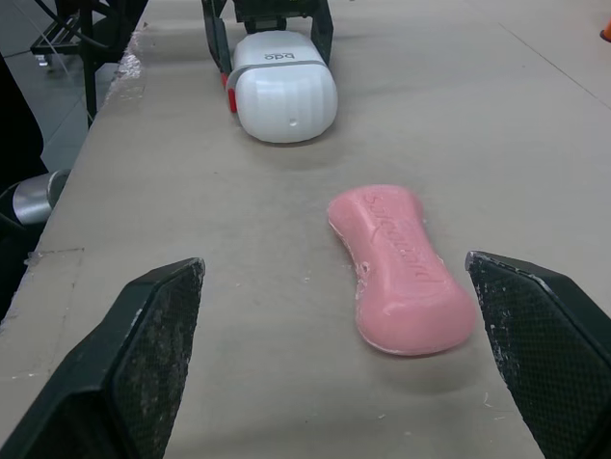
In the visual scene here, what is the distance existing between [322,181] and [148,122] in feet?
0.458

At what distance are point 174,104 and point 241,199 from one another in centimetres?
12.5

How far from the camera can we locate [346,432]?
126 millimetres

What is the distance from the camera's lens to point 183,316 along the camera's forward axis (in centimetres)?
8.4

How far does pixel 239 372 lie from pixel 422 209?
0.114 metres

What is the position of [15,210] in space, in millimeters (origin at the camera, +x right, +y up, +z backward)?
(-275, 18, -356)

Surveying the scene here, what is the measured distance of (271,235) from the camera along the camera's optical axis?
0.626ft

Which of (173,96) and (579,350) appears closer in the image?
(579,350)

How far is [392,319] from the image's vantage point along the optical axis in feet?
0.438

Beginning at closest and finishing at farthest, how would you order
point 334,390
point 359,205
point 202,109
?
point 334,390, point 359,205, point 202,109

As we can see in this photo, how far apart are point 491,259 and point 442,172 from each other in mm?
142

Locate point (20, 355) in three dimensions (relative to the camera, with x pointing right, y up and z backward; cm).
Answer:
(-11.5, -5.1, -15.1)

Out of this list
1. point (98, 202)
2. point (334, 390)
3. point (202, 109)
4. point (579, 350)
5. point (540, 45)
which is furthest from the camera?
point (540, 45)

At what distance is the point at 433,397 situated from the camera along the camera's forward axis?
131 mm

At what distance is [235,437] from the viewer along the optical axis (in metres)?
0.126

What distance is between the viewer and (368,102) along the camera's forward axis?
0.281 m

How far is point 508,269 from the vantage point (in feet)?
0.269

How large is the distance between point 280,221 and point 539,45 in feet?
1.061

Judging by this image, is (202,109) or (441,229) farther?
(202,109)

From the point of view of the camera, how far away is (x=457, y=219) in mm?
194

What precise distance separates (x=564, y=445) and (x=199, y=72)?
336 millimetres

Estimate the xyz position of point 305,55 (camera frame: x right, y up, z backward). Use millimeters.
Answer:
(0, 116, -251)

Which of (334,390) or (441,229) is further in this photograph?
(441,229)
